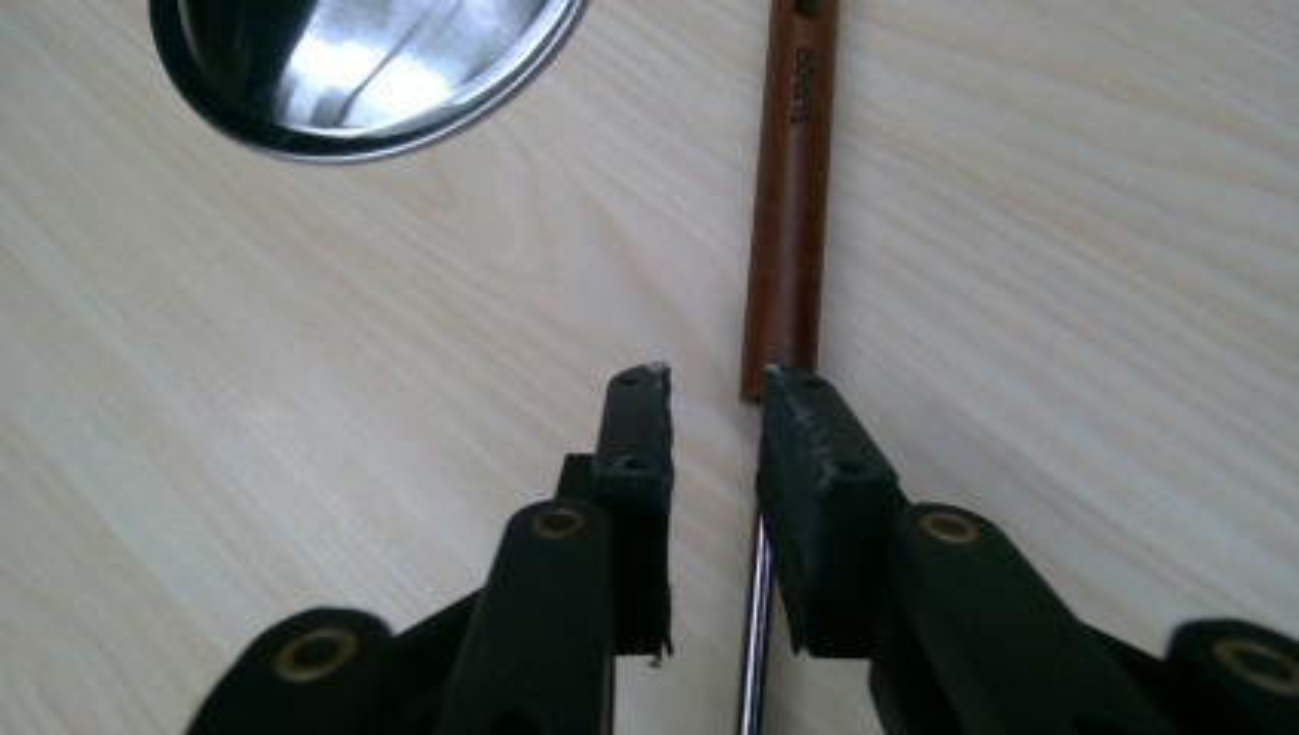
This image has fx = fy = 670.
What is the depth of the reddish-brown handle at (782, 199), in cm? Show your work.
Physical size ~ 1.7 cm
Edges: (754, 197), (824, 203)
Apparent size = sqrt((824 - 754)**2 + (203 - 197)**2) = 70 px
Depth = focal length * physical size / apparent size = 670 * 1.7 / 70 = 16.3 cm
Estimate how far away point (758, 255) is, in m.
0.165
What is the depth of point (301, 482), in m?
0.175
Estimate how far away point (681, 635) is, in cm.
15.8
